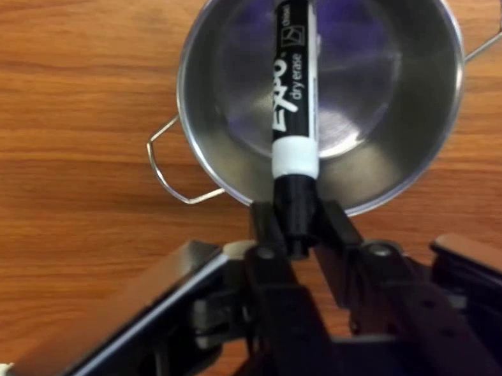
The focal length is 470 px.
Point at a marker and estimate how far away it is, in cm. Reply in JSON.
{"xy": [294, 126], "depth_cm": 17.1}
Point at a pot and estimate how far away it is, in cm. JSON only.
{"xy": [393, 58], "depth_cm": 19.7}
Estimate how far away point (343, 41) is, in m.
0.204
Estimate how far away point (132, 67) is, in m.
0.230
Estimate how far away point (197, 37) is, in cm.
16.9
